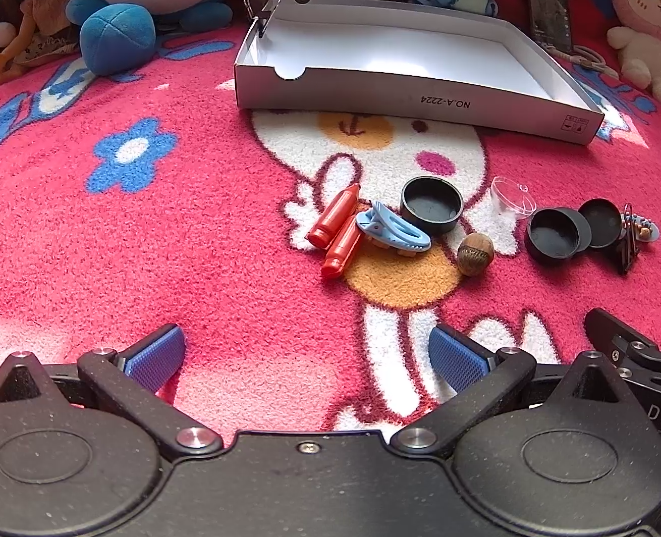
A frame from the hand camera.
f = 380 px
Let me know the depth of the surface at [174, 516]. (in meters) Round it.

The surface at [174, 516] sits about 0.04 meters away.

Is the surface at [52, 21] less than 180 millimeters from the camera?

No.

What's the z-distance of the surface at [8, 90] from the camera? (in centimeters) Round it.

I'd estimate 28 centimeters.

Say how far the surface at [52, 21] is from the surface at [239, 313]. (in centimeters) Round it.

Straight line: 48 centimeters.

